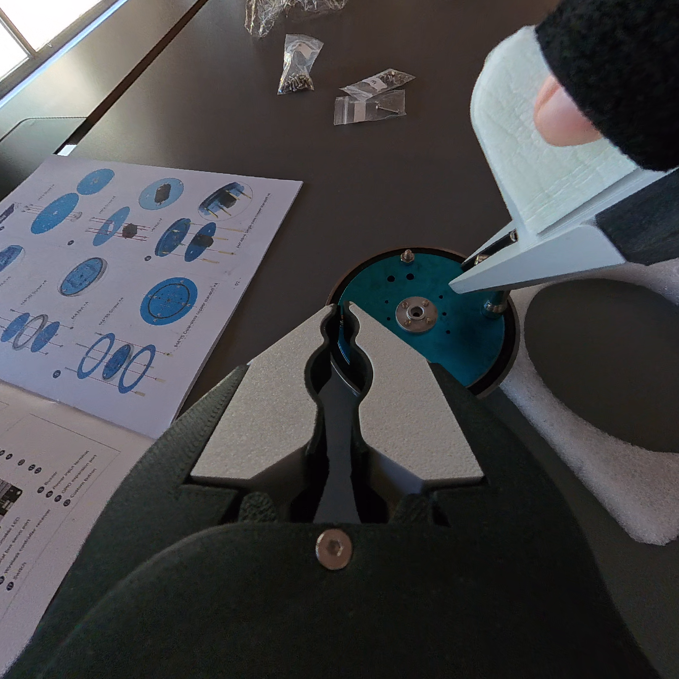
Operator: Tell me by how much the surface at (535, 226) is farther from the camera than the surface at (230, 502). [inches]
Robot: Approximately 0.9 inches.
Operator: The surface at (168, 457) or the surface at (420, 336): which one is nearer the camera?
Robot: The surface at (168, 457).
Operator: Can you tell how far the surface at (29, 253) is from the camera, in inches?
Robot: Estimated at 10.0 inches.
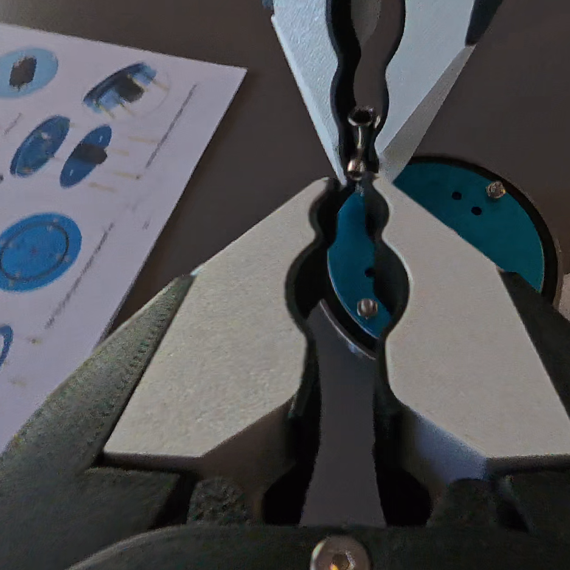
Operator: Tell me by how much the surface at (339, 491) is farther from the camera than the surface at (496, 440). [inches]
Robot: Approximately 4.4 inches.
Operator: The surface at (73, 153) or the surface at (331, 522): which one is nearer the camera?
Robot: The surface at (331, 522).
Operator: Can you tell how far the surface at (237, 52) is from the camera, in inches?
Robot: Estimated at 10.6 inches.
